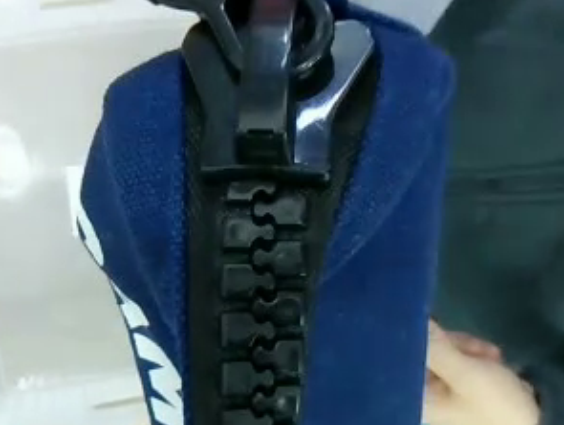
Tell me the distance from the camera to pixel (x=358, y=48).
A: 0.230 metres
B: 0.117 metres
B
How far from the camera would you say pixel (x=304, y=94) is?
A: 0.110 metres
B: 0.204 metres
A
What's the range from the camera to pixel (x=406, y=6)?
A: 3.130 metres
B: 0.765 metres
C: 6.330 metres
D: 1.548 metres
D
Camera distance of pixel (x=213, y=121)?
A: 0.051 metres
B: 0.074 metres
C: 0.154 metres
D: 0.107 metres
D
How far from the camera would you say pixel (x=530, y=404) is?
A: 0.851 metres
B: 1.731 metres
C: 0.419 metres
D: 3.520 metres
C
distance from pixel (x=213, y=121) to pixel (x=100, y=228)?
A: 0.066 metres
B: 0.030 metres
B
Of the two, pixel (x=515, y=391) and pixel (x=100, y=228), which is closest to the camera?
A: pixel (x=515, y=391)
B: pixel (x=100, y=228)
B
Measure pixel (x=515, y=391) to pixel (x=406, y=6), straight line.
A: 1.284 metres
B: 0.821 metres
A
